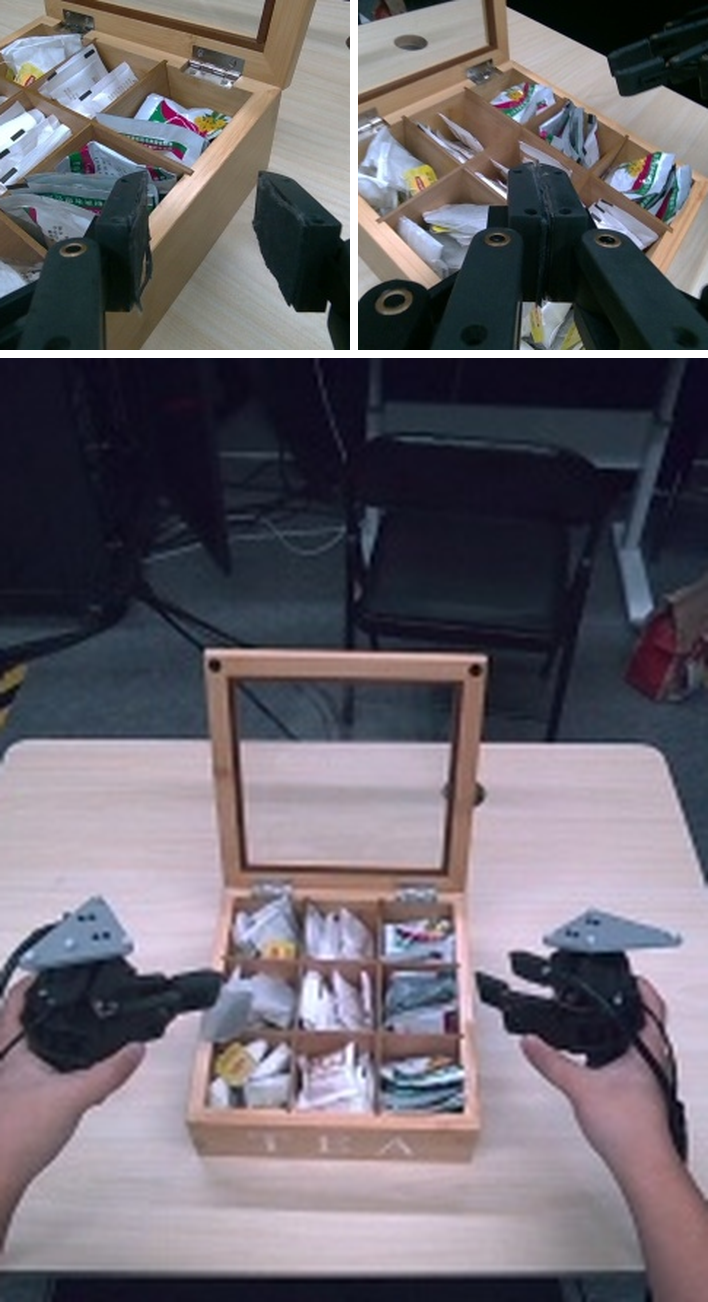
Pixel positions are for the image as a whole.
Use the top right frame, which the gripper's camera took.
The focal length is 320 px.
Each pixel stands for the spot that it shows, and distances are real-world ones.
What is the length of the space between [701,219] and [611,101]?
20.5 cm

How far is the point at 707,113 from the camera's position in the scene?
50.5 centimetres

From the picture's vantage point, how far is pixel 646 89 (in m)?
0.280

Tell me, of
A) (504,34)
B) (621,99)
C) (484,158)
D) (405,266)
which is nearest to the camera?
(405,266)

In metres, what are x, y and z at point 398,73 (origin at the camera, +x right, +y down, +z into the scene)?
(-0.111, -0.084, 0.253)

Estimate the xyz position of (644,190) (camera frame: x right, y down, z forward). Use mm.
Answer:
(87, 12, 257)

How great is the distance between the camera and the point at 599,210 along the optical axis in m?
0.254

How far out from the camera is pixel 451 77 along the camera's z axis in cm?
28.9

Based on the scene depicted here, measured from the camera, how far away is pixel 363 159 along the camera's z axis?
230mm

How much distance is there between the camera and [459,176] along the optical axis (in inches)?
9.07

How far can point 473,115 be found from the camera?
29.6 cm

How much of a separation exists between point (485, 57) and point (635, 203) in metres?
0.201

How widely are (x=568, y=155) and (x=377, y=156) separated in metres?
0.146

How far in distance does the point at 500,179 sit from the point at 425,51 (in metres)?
0.130

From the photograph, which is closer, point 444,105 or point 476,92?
point 444,105

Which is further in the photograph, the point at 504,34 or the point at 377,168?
the point at 504,34

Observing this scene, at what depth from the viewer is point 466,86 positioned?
0.294 metres

